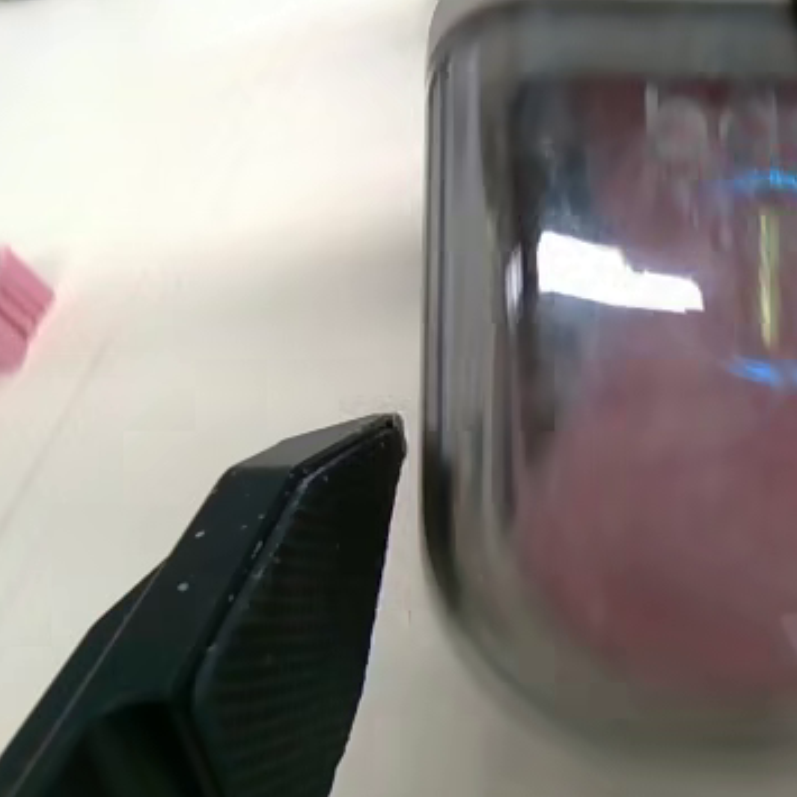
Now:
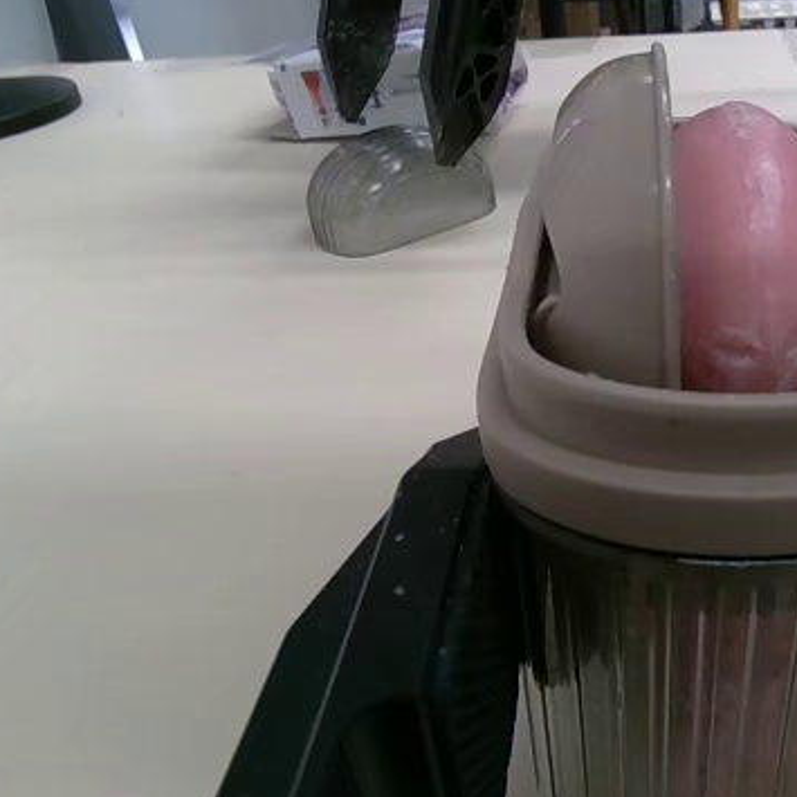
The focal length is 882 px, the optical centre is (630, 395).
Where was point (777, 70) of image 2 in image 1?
out of view
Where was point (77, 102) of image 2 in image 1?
out of view
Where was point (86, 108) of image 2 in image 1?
out of view
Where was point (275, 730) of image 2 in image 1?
on the gripper
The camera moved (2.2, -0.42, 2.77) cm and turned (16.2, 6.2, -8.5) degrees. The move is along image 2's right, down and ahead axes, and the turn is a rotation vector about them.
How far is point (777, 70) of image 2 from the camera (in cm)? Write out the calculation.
Match in image 1: out of view, so can't triangulate
Estimated depth ≈ 45.1 cm
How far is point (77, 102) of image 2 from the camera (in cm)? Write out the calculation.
Match in image 1: out of view, so can't triangulate
Estimated depth ≈ 47.8 cm
